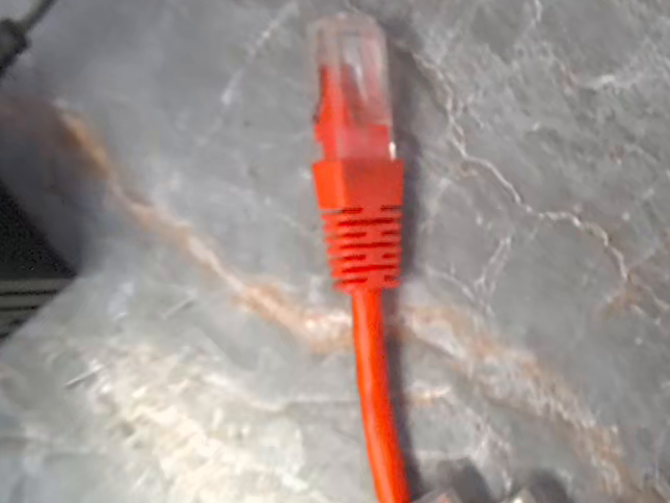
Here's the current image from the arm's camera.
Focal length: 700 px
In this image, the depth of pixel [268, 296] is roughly 5.7 inches.
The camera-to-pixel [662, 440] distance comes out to 4.8 inches.
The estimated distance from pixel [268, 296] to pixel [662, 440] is 3.2 inches.
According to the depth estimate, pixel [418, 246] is 5.4 inches from the camera.
